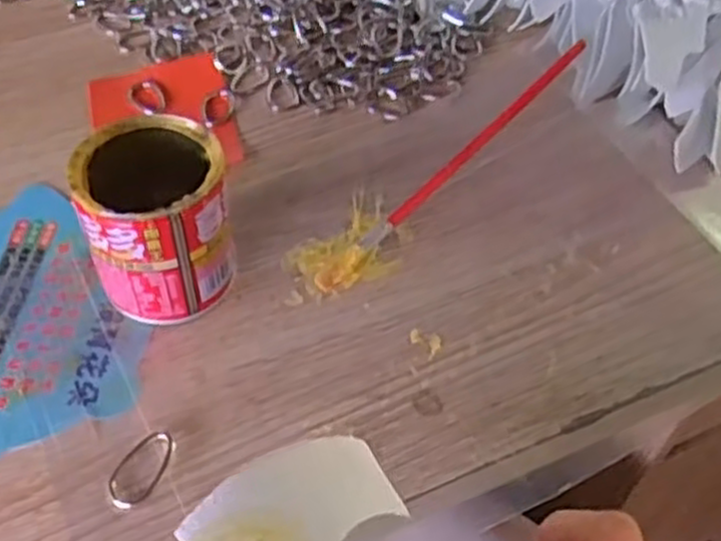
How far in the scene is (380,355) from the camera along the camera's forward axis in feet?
1.158

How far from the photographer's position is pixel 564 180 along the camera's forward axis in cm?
41.9

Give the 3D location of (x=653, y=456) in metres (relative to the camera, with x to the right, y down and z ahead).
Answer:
(0.208, 0.133, 0.576)

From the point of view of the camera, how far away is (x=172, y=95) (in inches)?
18.03

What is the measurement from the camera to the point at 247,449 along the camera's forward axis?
0.320 meters

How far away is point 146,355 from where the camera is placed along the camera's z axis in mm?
345

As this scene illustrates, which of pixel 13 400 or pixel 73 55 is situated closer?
pixel 13 400

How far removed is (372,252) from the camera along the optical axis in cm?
39.2

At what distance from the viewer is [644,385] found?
35.3 cm

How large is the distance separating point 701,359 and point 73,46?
15.88 inches

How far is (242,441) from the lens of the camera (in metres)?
0.321

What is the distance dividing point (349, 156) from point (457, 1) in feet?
0.485

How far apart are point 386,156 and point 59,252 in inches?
7.03

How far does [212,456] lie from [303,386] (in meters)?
0.050

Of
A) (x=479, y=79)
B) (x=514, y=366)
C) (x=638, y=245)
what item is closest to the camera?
(x=514, y=366)

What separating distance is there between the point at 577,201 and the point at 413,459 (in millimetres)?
169

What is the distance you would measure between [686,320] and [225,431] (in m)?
0.215

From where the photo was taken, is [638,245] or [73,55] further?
[73,55]

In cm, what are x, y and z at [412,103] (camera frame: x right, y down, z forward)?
(2.9, -9.6, 46.3)

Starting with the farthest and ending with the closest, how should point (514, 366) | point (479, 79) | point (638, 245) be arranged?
1. point (479, 79)
2. point (638, 245)
3. point (514, 366)

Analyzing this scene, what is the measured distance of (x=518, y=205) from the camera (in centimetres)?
41.3

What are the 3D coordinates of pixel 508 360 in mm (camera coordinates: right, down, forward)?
(66, 40, 357)

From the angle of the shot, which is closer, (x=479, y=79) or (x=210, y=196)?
(x=210, y=196)
